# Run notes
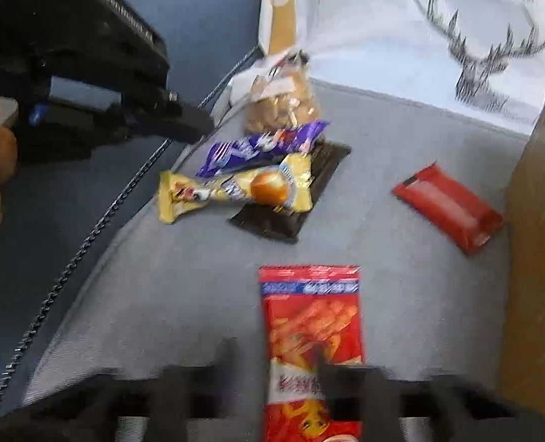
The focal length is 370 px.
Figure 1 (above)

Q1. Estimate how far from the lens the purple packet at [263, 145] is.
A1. 26.8 cm

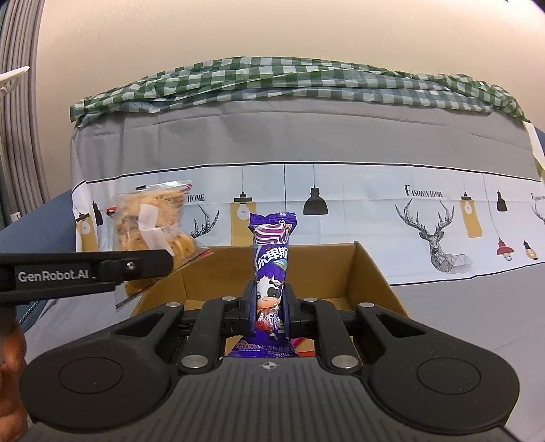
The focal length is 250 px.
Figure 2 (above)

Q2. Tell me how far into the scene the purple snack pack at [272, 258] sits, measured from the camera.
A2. 13.0 cm

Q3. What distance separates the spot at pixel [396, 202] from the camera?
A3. 57.0 cm

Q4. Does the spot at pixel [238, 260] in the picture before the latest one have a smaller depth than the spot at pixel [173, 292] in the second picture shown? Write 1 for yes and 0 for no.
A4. 1

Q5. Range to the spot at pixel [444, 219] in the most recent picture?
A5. 55.5 cm

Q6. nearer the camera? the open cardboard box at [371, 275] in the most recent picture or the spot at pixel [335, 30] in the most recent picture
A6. the open cardboard box at [371, 275] in the most recent picture

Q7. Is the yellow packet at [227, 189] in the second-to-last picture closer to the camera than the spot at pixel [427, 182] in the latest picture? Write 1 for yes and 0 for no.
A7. 1

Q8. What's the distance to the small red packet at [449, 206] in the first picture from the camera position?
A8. 25.4 cm

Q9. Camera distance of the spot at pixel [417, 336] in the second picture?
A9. 6.2 cm

